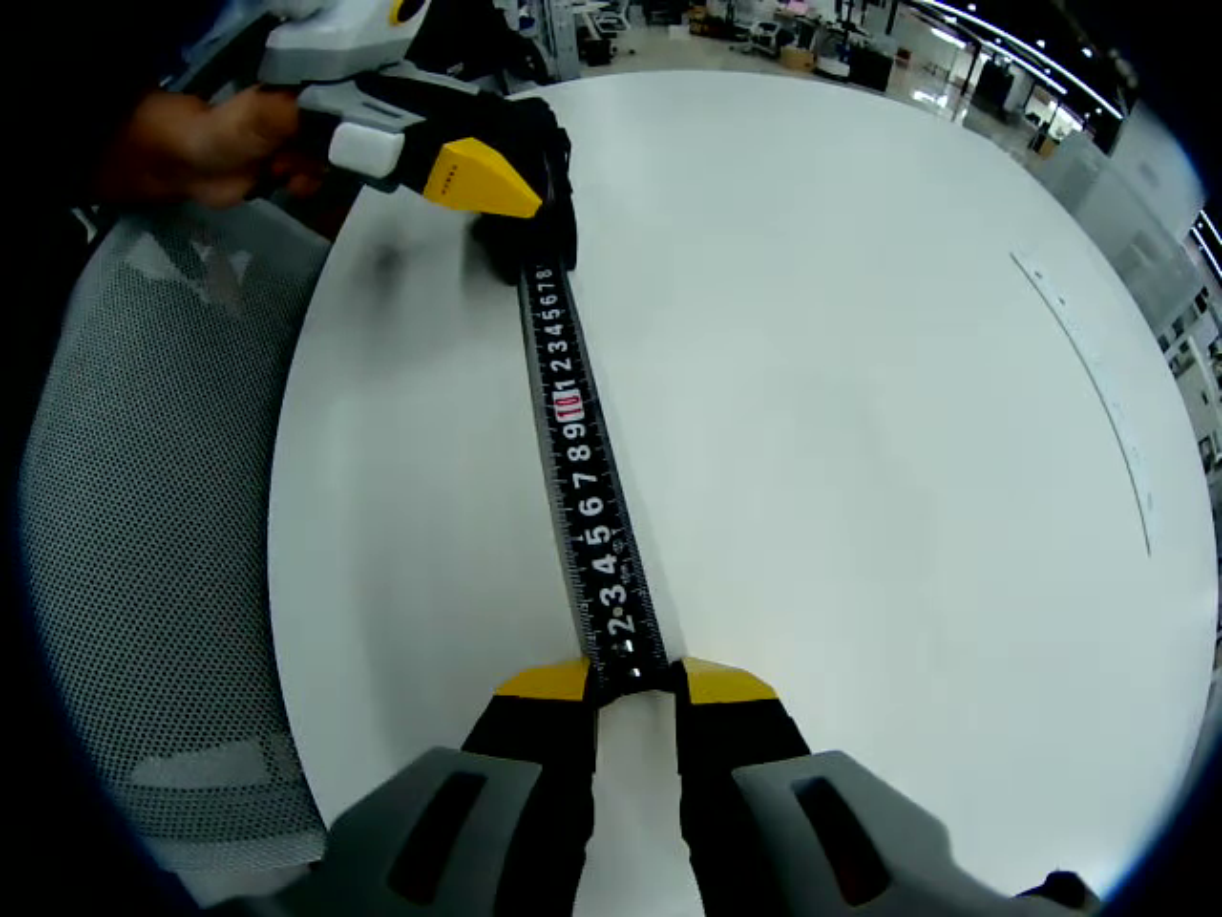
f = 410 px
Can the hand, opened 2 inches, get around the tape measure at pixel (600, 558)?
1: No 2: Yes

2

